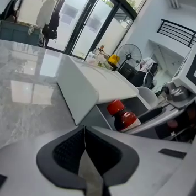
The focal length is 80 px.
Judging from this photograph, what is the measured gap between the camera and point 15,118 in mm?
92

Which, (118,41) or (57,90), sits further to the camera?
(118,41)

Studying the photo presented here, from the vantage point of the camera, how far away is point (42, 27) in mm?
1202

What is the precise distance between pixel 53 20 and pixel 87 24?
1062 mm

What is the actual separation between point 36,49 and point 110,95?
0.39 m

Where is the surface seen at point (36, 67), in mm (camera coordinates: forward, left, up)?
(197, 184, 88)

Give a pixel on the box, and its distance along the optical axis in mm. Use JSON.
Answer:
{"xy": [80, 91], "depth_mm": 145}

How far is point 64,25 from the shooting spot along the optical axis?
1655mm

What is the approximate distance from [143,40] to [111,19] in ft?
5.73

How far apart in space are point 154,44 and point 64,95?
16.098 feet

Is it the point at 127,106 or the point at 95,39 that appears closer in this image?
the point at 127,106

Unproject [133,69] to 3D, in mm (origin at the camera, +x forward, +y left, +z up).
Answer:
(2894, -1318, 993)

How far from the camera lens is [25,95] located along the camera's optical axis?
127 millimetres

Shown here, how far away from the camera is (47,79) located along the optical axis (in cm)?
19.7

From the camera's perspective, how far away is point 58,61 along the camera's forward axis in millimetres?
307

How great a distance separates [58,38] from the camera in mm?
1844

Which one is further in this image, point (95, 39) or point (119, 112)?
point (95, 39)

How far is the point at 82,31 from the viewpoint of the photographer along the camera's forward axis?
2.01 meters
